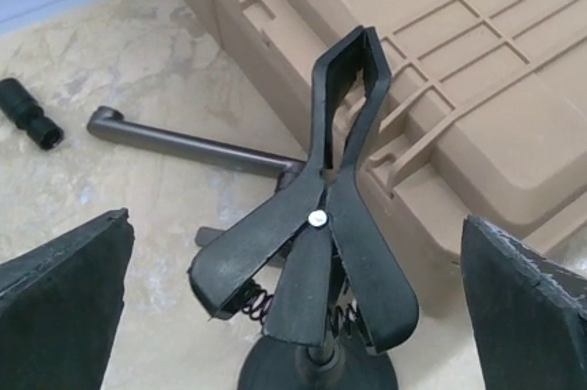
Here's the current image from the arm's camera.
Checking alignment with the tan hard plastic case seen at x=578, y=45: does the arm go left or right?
right
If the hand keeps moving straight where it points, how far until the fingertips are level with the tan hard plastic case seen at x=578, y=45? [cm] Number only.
14
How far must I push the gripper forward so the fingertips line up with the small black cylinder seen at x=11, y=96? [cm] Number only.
27
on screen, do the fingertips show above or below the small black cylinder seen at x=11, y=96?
below
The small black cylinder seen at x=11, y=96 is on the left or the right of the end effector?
left
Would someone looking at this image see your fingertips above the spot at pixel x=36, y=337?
yes
